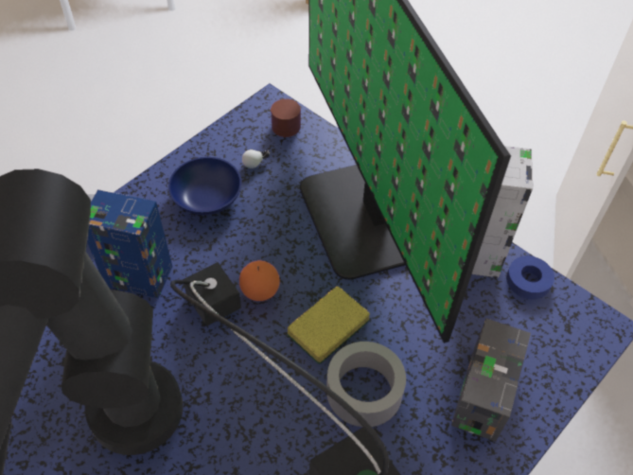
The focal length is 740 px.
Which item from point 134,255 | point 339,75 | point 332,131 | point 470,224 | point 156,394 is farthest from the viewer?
point 332,131

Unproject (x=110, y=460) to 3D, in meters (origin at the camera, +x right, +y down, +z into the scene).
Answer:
(-0.275, 0.296, 0.966)

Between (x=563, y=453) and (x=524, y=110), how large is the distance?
3.965 feet

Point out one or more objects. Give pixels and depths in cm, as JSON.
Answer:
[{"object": "bowl", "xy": [204, 185], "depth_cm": 125.1}, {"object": "monitor", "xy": [398, 144], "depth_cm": 96.3}]

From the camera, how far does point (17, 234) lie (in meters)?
0.641

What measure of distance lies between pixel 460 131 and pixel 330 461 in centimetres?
39.0

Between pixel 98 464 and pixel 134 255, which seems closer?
pixel 98 464

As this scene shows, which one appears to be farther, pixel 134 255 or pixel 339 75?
pixel 339 75

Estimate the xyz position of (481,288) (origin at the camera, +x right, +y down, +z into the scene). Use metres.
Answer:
(0.254, 0.078, 1.140)

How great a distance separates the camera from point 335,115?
48.15 inches

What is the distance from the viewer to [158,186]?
1.254m

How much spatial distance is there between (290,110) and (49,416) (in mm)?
649

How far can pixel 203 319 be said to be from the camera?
1081 mm

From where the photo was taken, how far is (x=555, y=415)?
1.016 metres

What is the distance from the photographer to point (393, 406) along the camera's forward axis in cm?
97.5

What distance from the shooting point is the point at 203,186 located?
1.250m

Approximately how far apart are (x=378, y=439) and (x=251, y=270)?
438 millimetres

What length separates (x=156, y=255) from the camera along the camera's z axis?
107.2 cm
